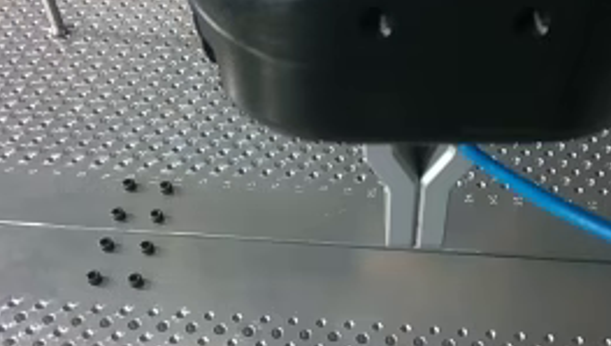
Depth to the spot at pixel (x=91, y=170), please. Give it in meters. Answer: Around 0.604 meters
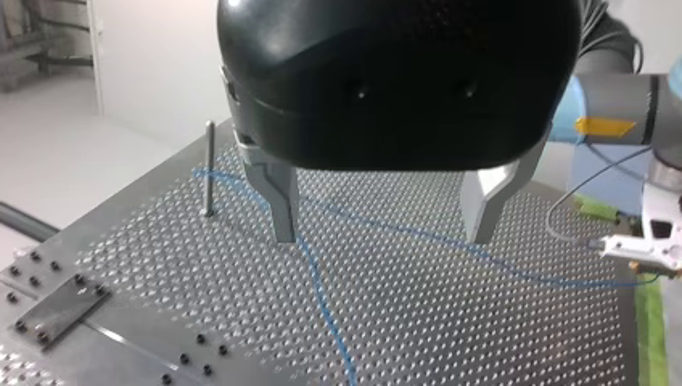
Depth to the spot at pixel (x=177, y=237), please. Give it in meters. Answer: Around 0.692 meters
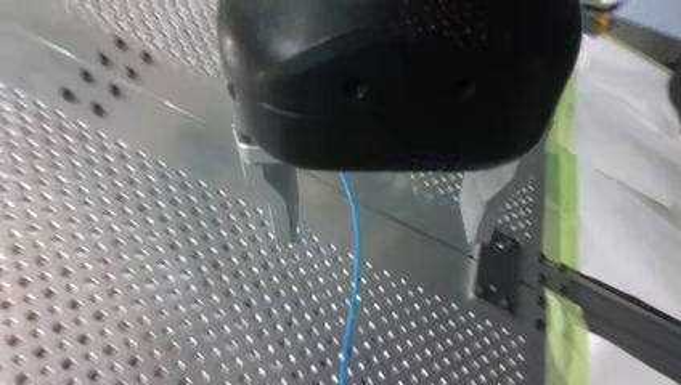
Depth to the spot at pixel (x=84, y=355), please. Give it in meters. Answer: Around 0.362 meters
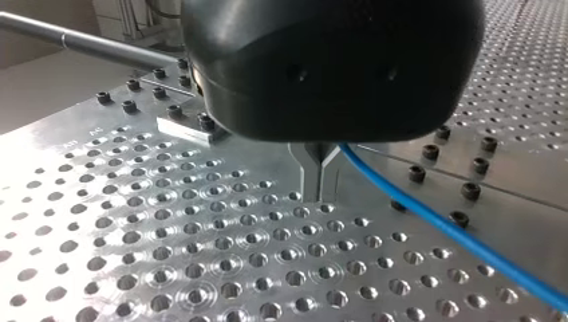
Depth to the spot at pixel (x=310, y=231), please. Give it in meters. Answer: Around 0.204 meters
